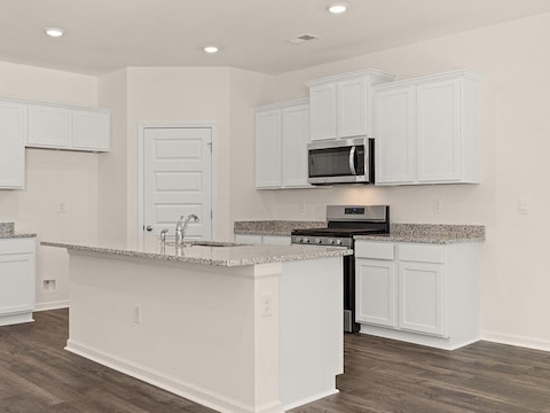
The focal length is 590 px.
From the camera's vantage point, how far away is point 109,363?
431 cm

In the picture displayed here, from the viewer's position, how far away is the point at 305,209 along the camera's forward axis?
264 inches

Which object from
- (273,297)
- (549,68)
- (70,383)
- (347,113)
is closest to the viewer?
(273,297)

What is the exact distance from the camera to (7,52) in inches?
235

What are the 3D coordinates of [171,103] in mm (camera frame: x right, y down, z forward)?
(-1165, -1152, 6661)

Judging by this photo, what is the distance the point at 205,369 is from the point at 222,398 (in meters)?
0.22

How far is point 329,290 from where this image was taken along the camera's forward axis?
3.70 m

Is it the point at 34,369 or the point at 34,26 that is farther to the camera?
the point at 34,26

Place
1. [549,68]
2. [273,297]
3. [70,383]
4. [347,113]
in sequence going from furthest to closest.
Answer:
1. [347,113]
2. [549,68]
3. [70,383]
4. [273,297]

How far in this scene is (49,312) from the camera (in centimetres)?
656

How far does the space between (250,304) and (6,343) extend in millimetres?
2914

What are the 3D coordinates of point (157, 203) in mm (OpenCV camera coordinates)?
(-1324, -32, 6684)

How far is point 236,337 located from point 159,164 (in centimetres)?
374

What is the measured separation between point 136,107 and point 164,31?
1.50 meters

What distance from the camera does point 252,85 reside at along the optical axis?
22.7 ft

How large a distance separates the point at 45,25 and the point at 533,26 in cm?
411

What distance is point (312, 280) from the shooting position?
3574 mm

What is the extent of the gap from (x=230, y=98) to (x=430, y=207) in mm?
2580

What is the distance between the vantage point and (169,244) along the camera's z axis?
4.18 meters

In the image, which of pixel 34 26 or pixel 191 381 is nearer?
pixel 191 381

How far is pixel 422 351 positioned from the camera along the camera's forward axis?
188 inches

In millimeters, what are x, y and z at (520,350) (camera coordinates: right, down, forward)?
(1979, 1158, 4789)

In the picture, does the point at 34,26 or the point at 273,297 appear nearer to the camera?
the point at 273,297
